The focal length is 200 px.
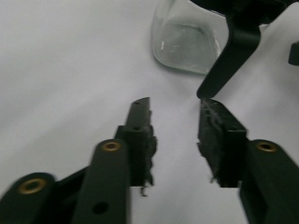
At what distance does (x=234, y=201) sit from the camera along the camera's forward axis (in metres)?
0.14

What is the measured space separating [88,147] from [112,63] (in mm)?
72

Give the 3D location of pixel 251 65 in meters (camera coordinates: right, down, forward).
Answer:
(0.108, -0.049, 0.211)

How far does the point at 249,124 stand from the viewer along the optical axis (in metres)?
0.18

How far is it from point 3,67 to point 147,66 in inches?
4.18

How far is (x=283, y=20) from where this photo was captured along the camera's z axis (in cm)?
26.5

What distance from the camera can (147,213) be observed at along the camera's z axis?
5.00 inches

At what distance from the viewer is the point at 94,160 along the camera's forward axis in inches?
2.56

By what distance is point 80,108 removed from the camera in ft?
0.48

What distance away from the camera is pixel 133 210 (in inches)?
4.93

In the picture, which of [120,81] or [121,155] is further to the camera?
[120,81]

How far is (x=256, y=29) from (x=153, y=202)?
0.415ft

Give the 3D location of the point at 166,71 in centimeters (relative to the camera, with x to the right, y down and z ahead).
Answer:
(1.5, -3.6, 17.9)

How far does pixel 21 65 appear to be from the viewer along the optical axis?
0.484ft

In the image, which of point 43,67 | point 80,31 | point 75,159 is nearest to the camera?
point 75,159

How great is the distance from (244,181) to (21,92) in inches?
5.66

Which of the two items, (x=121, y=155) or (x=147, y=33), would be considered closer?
(x=121, y=155)
